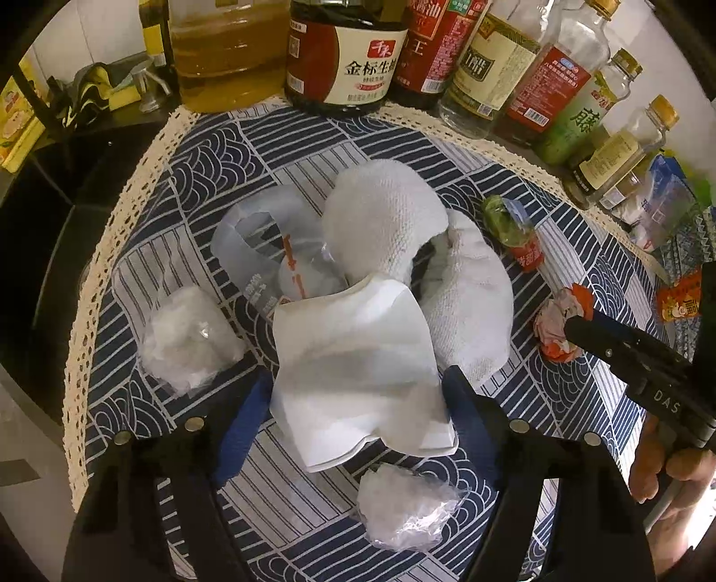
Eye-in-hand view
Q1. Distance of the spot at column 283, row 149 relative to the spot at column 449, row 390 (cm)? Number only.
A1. 20.7

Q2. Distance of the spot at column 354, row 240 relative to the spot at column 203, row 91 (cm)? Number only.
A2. 22.5

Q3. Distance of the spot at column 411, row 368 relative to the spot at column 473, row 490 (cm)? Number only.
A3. 13.3

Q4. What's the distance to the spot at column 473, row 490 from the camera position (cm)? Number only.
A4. 15.0

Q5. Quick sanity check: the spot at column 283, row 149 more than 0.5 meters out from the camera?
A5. No.

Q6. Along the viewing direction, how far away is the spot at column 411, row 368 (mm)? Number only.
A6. 104

